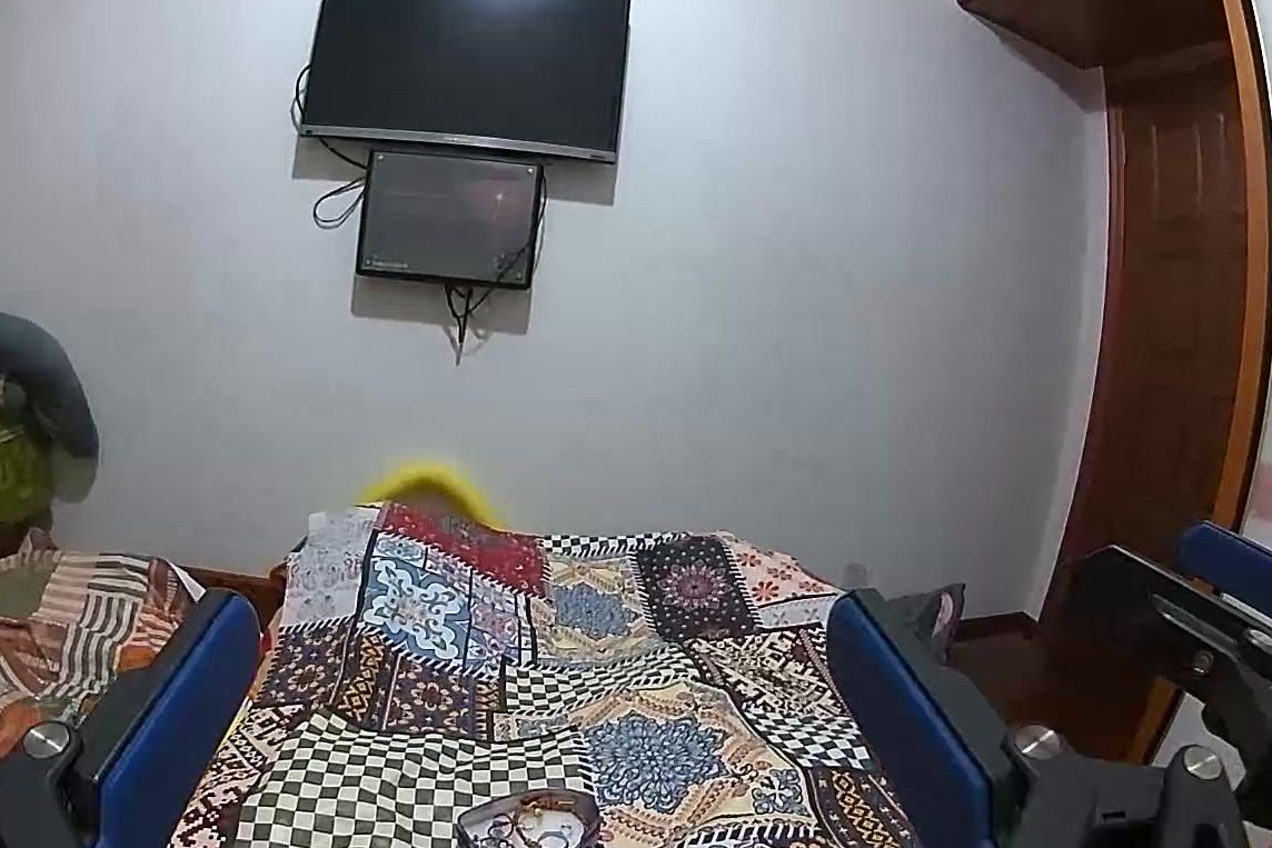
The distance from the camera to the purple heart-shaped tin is thirty-nine centimetres.
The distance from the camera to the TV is one hundred forty-one centimetres.
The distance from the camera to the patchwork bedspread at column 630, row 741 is fifty-four centimetres.
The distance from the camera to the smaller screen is one hundred forty-six centimetres.
